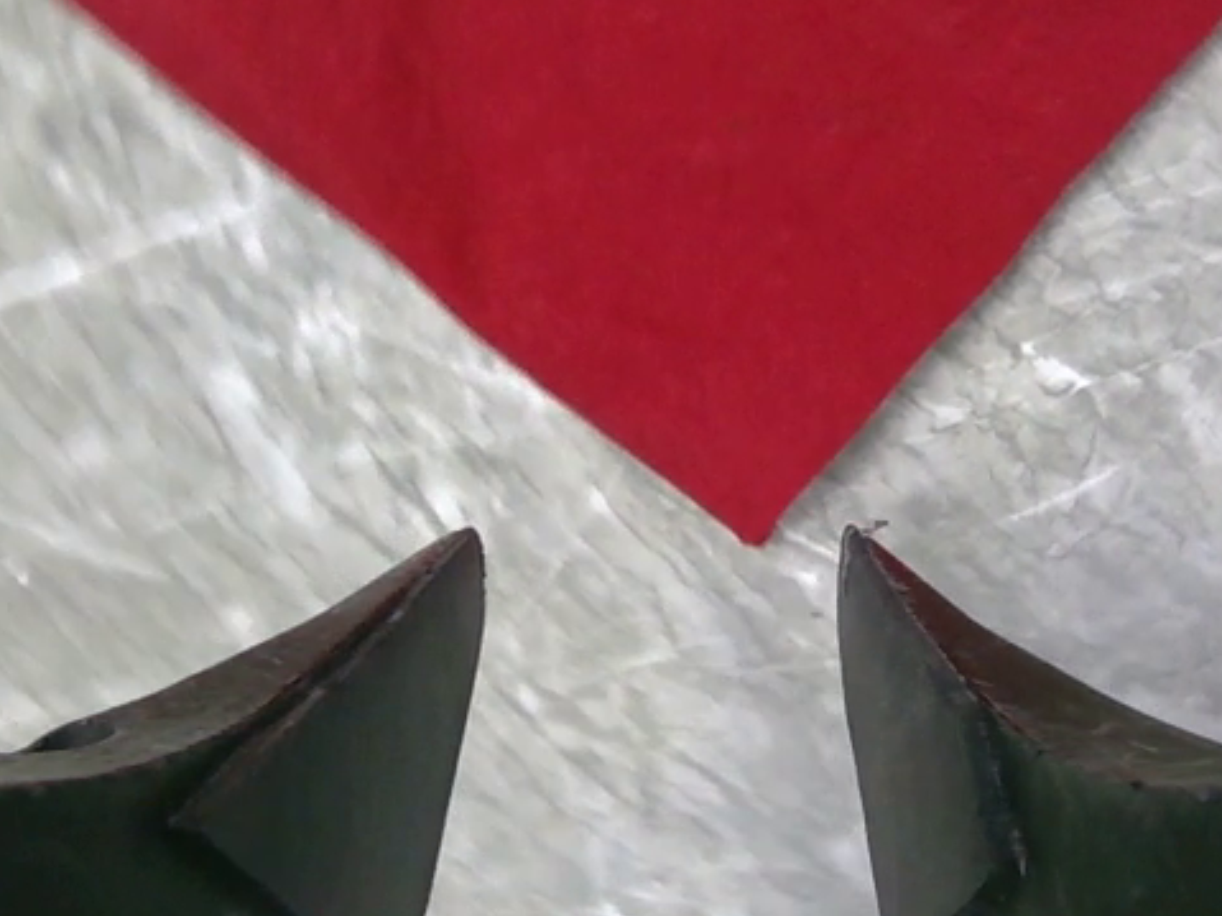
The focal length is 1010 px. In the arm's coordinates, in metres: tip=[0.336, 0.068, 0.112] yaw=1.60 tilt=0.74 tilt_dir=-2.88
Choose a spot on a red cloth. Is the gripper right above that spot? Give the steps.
Red cloth: pixel (707, 105)
Spot straight below the gripper: (754, 450)
Gap right in the image ≈ -0.011 m
Gap up in the image ≈ 0.078 m
Image right, in the arm's axes = (cos(yaw), sin(yaw)) = (cos(1.60), sin(1.60)) = (-0.029, 1.000)
Image up, in the arm's axes = (-sin(yaw), cos(yaw)) = (-1.000, -0.029)
Move = gap right × image right + gap up × image up = -0.011 × (-0.029, 1.000) + 0.078 × (-1.000, -0.029) = (-0.078, -0.013) m
Target = tip + move = (0.336, 0.068) + (-0.078, -0.013) = (0.258, 0.055) m
Length of the move = √((-0.078)² + (-0.013)²) = 0.079 m
Lined up (within 0.02 m)? 0.079 ≥ 0.02, so no
